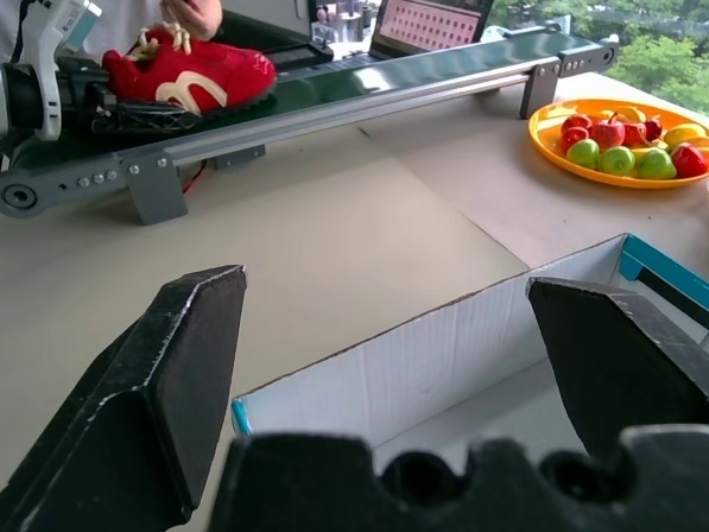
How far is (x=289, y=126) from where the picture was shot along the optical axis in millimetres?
434

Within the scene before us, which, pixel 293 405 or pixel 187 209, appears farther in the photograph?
pixel 187 209

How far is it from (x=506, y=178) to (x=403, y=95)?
0.144 metres

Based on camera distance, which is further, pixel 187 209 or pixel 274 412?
pixel 187 209

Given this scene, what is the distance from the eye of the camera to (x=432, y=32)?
68.8 cm

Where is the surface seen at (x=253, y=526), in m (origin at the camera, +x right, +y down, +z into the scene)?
(-0.009, 0.023, 0.042)

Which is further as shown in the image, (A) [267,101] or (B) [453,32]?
(B) [453,32]

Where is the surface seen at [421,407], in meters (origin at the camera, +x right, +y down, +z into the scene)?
(0.036, 0.077, 0.253)

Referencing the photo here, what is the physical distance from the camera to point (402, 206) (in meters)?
0.464

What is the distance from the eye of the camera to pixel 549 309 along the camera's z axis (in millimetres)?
94

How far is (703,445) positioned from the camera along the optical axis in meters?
0.049

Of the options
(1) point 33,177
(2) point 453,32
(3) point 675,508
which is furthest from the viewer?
(2) point 453,32

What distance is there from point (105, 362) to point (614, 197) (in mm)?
519

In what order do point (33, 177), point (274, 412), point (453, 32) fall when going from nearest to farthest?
point (274, 412) < point (33, 177) < point (453, 32)

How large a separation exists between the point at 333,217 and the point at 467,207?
13.2 centimetres

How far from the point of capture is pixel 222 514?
0.044 meters

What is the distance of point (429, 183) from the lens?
1.619 feet

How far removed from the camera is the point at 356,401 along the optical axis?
229mm

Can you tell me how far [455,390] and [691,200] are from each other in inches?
15.13

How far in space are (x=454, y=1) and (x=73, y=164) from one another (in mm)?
553

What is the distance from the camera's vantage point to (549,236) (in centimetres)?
42.2

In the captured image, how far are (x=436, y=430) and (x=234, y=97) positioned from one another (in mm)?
338

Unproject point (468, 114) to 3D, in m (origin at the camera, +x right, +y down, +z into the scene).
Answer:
(0.152, -0.202, 0.622)
